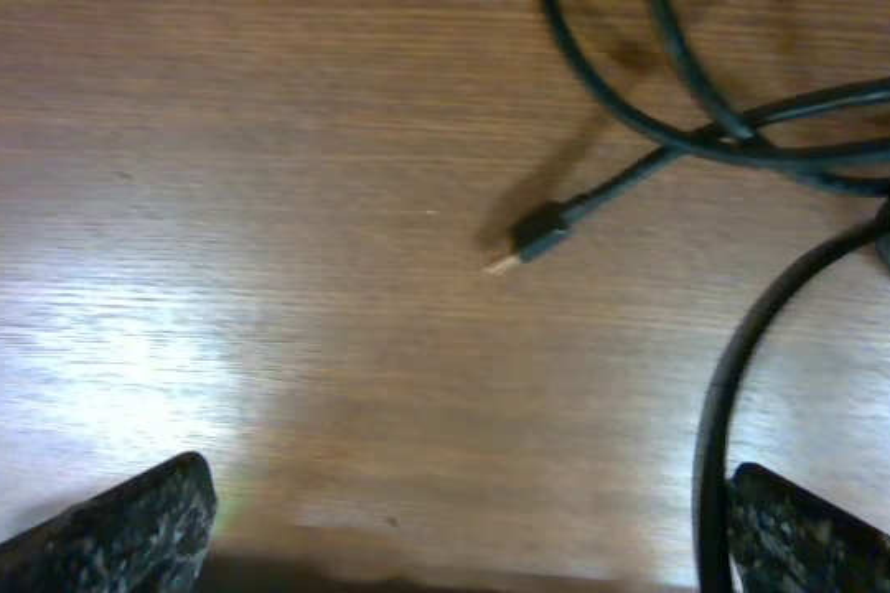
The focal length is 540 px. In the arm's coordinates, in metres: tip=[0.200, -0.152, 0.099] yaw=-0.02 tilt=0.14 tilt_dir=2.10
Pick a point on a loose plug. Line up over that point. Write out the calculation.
Loose plug: at (519, 247)
Going straight down, the gripper lands at: (501, 289)
Error right in the picture ≈ 0.007 m
Error up in the picture ≈ 0.016 m
Picture right, in the arm's axes = (cos(yaw), sin(yaw)) = (cos(-0.02), sin(-0.02)) = (1.000, -0.020)
Picture up, in the arm's axes = (-sin(yaw), cos(yaw)) = (0.020, 1.000)
Move = error right × picture right + error up × picture up = 0.007 × (1.000, -0.020) + 0.016 × (0.020, 1.000) = (0.007, 0.016) m
Goal = tip + move = (0.200, -0.152) + (0.007, 0.016) = (0.207, -0.136) m
Distance to move = √(0.007² + 0.016²) = 0.017 m
Already lined up (within 0.02 m)? 0.017 < 0.02, so yes
